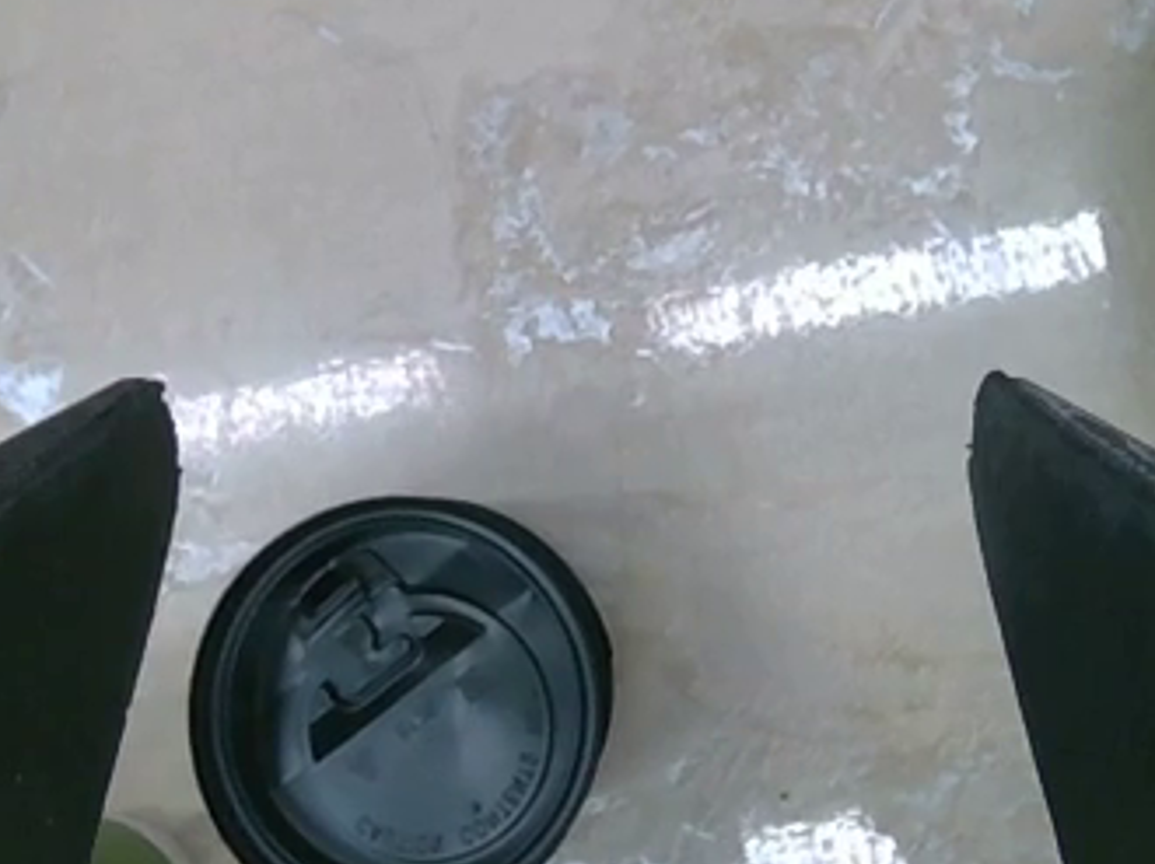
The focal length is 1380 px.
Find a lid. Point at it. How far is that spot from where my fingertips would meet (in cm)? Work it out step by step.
Where the fingertips would meet: pixel (568, 411), depth: about 14.9 cm
Lid: pixel (400, 697), depth: about 31.5 cm
Forward = object depth - fingertip depth = 31.5 - 14.9 = 16.6 cm
Right of the fingertips: about -4.0 cm
Down from the fingertips: about 8.6 cm
Distance = sqrt(forward^2 + right^2 + down^2) = sqrt(16.6^2 + (-4.0)^2 + 8.6^2) = 19.1 cm
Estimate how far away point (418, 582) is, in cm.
32.2
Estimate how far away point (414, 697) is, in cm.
31.5
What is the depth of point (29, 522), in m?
0.110
